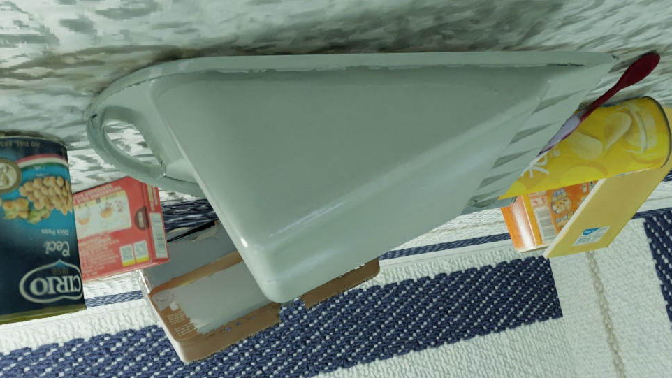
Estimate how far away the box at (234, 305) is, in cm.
60.6
